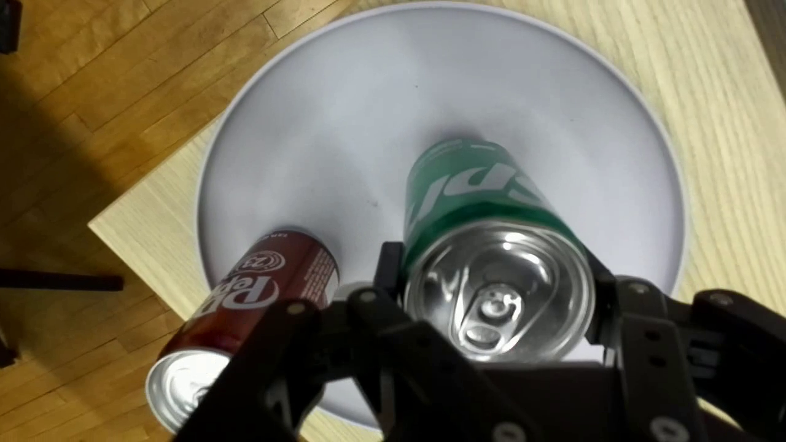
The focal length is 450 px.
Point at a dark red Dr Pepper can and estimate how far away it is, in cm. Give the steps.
Position in the image: (285, 269)
Edges: (147, 395), (324, 245)
Apparent size = sqrt((324 - 147)^2 + (395 - 245)^2) = 232 px
Physical size ≈ 10.9 cm
Distance = focal length * physical size / apparent size = 450 * 10.9 / 232 = 21.1 cm
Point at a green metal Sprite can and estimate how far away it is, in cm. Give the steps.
Position in the image: (500, 289)
Edges: (405, 249), (584, 252)
Apparent size = sqrt((584 - 405)^2 + (252 - 249)^2) = 179 px
Physical size ≈ 5.3 cm
Distance = focal length * physical size / apparent size = 450 * 5.3 / 179 = 13.3 cm
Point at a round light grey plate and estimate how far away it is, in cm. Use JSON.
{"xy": [421, 72], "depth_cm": 21.9}
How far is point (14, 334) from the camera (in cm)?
132.3
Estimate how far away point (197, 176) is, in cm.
25.6
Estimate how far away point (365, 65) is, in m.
0.22
